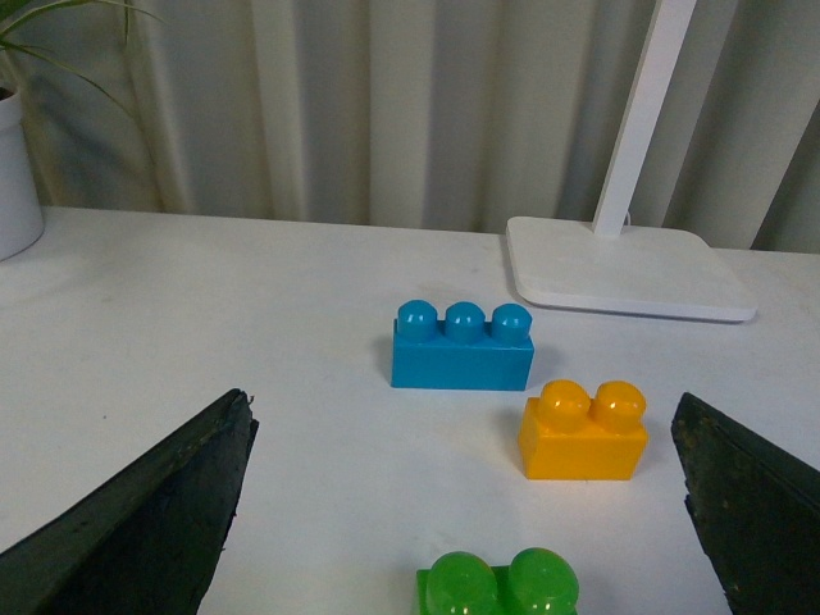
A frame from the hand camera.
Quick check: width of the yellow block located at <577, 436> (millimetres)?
About 70 millimetres.
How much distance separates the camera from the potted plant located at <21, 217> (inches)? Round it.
Around 19 inches.
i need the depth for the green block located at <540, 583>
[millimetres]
Close to 194 millimetres.
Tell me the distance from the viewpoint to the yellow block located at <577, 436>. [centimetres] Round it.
Approximately 28 centimetres.
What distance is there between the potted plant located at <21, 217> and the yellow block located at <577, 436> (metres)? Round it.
Roughly 0.53 metres.
